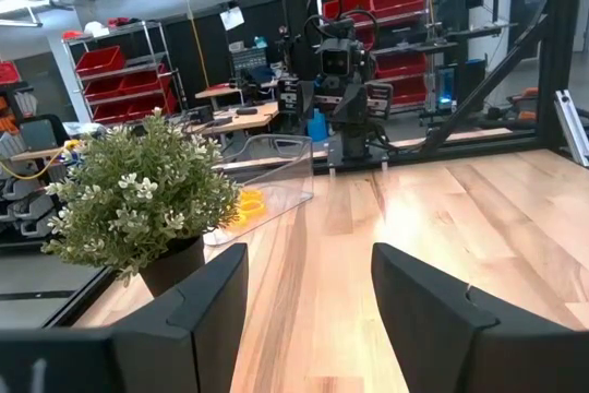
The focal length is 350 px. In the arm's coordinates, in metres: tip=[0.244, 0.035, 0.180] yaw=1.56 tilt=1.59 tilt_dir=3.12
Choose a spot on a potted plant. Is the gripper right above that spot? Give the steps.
Potted plant: pixel (147, 197)
Where the gripper would land: below the picture
Gap right in the picture ≈ -0.133 m
Gap up in the picture ≈ 0.199 m
Picture right, in the arm's axes = (cos(yaw), sin(yaw)) = (cos(1.56), sin(1.56)) = (0.011, 1.000)
Picture up, in the arm's axes = (-sin(yaw), cos(yaw)) = (-1.000, 0.011)
Move = gap right × picture right + gap up × picture up = -0.133 × (0.011, 1.000) + 0.199 × (-1.000, 0.011) = (-0.200, -0.131) m
Goal = tip + move = (0.244, 0.035) + (-0.200, -0.131) = (0.044, -0.096) m
Distance to move = √((-0.200)² + (-0.131)²) = 0.239 m
Lined up (within 0.02 m)? 0.239 ≥ 0.02, so no
